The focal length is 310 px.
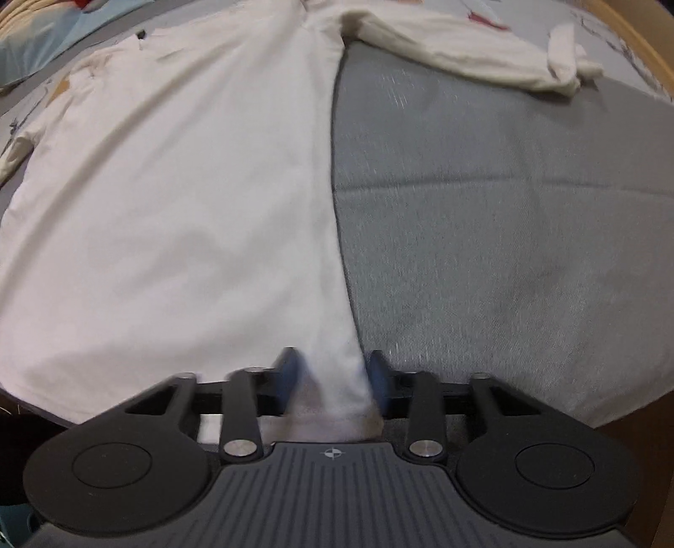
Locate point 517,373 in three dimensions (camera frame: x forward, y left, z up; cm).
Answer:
(16.5, -11.2, -5.5)

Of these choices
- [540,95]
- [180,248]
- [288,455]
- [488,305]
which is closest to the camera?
[288,455]

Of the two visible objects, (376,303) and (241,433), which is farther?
(376,303)

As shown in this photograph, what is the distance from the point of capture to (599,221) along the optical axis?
0.620 feet

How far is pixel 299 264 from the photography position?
192 mm

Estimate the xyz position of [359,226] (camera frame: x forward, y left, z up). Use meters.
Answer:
(0.199, -0.016, 0.037)

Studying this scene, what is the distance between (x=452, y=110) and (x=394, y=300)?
0.175m

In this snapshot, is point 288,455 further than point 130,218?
No

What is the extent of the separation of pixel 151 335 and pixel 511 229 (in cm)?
25.6

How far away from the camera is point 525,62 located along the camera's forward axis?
24.9 cm

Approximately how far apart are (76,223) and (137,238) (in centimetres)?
9.5

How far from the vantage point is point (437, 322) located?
178 millimetres

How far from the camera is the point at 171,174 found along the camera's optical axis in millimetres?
223

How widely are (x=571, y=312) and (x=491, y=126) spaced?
162 mm

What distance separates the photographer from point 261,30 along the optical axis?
0.287m

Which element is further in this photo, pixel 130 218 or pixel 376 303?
pixel 130 218

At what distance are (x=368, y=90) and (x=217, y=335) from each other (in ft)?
0.756

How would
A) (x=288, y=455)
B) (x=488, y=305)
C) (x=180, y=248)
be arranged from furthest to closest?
(x=180, y=248)
(x=488, y=305)
(x=288, y=455)

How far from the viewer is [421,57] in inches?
9.85

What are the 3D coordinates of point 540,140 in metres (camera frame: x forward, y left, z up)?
(0.214, -0.181, 0.126)

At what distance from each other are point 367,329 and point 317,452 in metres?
0.125

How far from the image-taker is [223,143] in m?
0.227

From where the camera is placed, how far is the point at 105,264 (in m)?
0.206
